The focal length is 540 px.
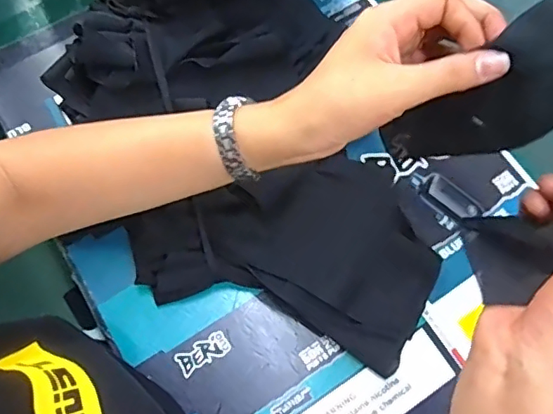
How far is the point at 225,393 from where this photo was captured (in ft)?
1.395

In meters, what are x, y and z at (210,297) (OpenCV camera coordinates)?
(-0.055, 0.074, 0.450)

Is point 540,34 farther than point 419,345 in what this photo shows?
No

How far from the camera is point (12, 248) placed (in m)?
0.348

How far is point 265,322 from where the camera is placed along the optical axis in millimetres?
443

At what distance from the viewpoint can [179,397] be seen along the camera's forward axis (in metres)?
0.420

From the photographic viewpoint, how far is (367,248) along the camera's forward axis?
1.411ft

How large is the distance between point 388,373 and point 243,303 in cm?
12.3

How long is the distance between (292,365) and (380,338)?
7.1cm

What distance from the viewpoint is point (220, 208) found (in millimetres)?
426

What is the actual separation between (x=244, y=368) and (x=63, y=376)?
0.189 m

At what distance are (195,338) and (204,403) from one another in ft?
0.157

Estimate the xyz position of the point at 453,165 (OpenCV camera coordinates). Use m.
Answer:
(0.156, -0.038, 0.486)

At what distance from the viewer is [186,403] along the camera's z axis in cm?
42.0

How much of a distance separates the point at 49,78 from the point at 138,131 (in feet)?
0.496

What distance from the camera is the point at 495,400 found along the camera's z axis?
0.300m

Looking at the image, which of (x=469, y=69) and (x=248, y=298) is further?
(x=248, y=298)

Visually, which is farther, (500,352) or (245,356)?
(245,356)

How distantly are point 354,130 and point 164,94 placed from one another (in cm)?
17.0

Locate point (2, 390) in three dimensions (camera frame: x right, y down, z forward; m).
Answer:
(-0.118, 0.078, 0.233)

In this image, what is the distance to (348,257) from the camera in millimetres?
426
